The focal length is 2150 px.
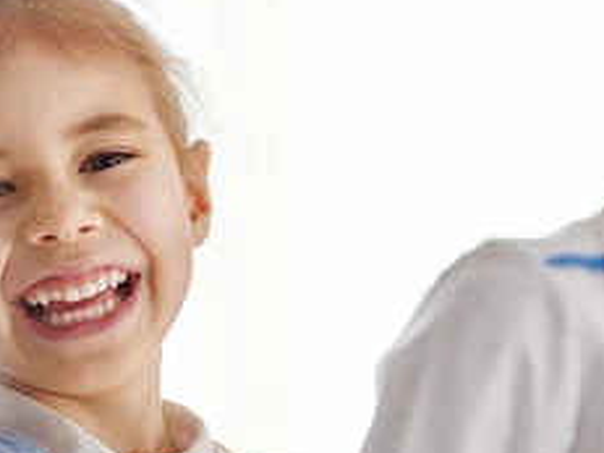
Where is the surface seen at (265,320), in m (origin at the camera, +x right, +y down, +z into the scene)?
(-0.05, 0.12, 2.83)

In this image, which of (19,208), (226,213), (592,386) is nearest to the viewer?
(19,208)

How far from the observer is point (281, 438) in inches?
111

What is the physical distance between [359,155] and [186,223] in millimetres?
1841

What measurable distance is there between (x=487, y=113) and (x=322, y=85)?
0.25m

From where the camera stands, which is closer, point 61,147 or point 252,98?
point 61,147

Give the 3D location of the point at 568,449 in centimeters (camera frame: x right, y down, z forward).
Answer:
(19, 16, 154)

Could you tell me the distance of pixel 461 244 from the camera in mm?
2957

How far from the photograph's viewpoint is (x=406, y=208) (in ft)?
9.63

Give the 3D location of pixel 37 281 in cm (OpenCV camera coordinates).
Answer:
(-12, 3, 102)

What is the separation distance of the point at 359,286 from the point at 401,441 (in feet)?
4.54

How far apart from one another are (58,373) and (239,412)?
5.83 ft

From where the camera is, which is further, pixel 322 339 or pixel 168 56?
pixel 322 339

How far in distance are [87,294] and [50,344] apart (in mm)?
29

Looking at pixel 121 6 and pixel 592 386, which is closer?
pixel 121 6

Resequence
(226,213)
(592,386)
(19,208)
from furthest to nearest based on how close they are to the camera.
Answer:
(226,213)
(592,386)
(19,208)

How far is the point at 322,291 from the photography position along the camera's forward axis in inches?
113

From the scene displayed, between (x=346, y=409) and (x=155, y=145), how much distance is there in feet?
5.96

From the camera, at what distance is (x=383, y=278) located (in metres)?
2.90

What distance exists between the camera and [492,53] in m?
3.02

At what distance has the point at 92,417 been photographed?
1068mm

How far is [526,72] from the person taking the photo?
3.04m

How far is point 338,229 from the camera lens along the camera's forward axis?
2.89 metres
